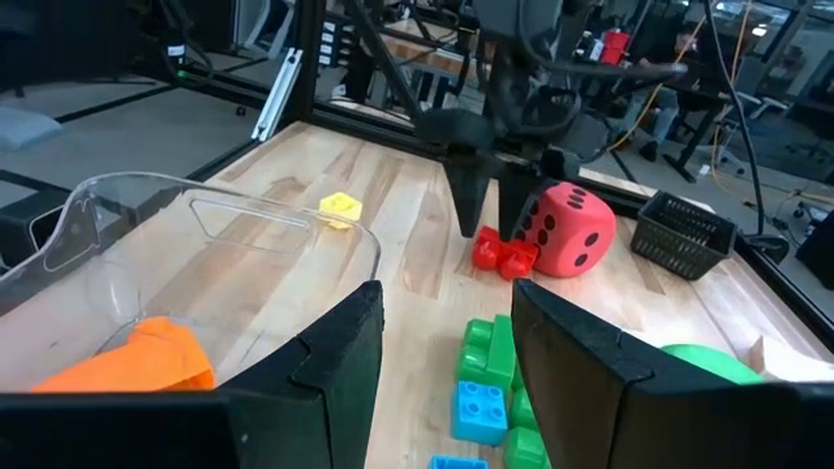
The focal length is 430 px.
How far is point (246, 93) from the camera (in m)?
0.691
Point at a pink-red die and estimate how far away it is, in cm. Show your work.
Location: (568, 226)
Endpoints: (541, 271), (592, 194)
Apparent size = sqrt((592 - 541)^2 + (271 - 194)^2) = 92 px
Real size ≈ 10.0 cm
Distance = focal length * real size / apparent size = 430 * 10.0 / 92 = 46.7 cm
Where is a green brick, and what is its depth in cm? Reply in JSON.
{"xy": [531, 447], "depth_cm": 26.2}
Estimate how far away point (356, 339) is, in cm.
7.6
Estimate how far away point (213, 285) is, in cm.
33.9
